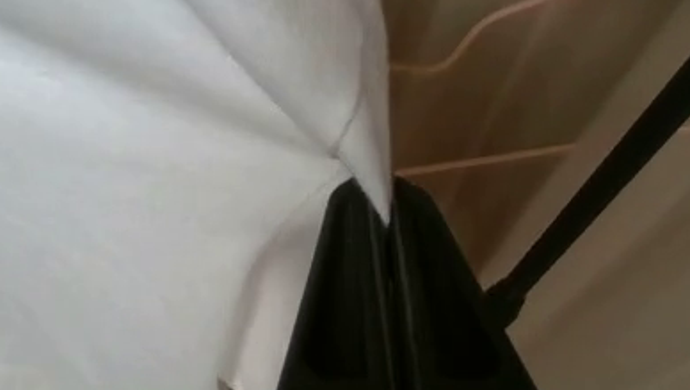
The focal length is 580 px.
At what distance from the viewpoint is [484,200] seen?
2.379 ft

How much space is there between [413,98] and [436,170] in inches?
5.04

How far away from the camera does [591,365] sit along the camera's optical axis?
758 millimetres

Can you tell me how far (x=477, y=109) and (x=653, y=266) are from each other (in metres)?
0.26

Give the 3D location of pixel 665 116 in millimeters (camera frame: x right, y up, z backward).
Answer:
(178, 43, -324)

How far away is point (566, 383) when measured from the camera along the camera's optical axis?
0.81 m

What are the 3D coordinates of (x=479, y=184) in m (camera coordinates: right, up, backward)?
(0.167, 0.013, -0.725)

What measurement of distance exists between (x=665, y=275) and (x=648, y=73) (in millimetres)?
242

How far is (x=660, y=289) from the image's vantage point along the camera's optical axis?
63.7cm

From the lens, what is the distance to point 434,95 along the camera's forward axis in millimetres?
673

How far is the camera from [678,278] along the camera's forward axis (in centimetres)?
61.4

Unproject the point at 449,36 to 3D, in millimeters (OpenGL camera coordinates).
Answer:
(108, 164, -612)

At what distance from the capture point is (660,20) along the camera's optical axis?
0.48m

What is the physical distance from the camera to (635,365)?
27.52 inches

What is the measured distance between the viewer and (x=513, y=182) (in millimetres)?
674
